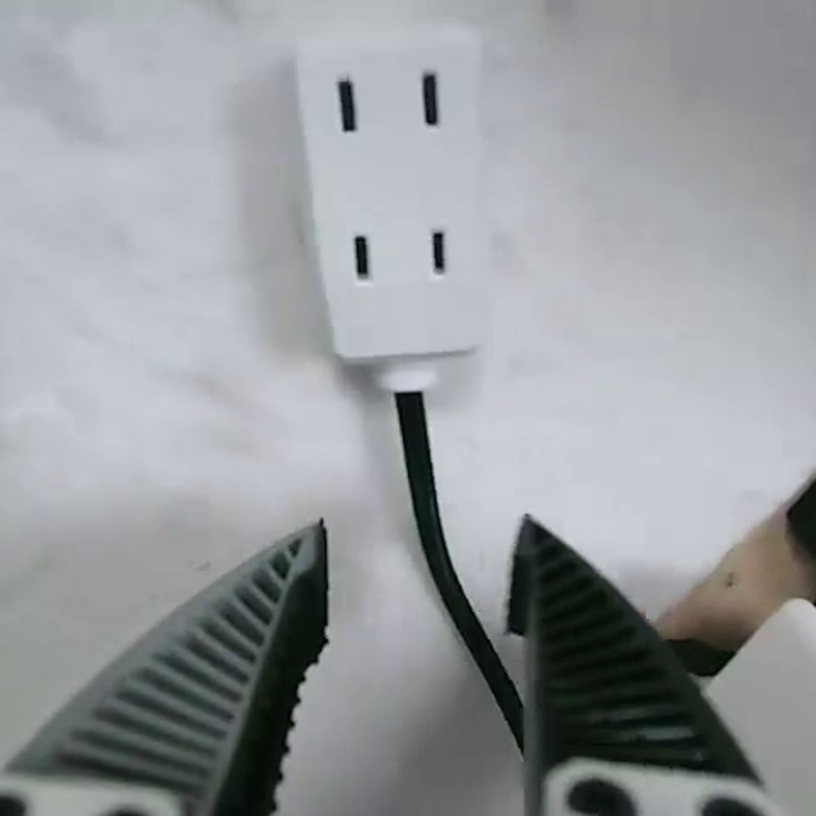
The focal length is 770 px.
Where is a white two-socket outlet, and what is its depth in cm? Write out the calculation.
Position in the image: (391, 102)
Edge pixels: (386, 35), (412, 357)
Size in pixels = √((412 − 386)² + (357 − 35)²) = 323 px
True size ≈ 5.4 cm
Distance from the camera = focal length × true size ÷ size in pixels = 770 × 5.4 ÷ 323 = 12.9 cm
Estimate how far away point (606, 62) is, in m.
0.129
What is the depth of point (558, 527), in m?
0.167
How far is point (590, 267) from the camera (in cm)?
14.3
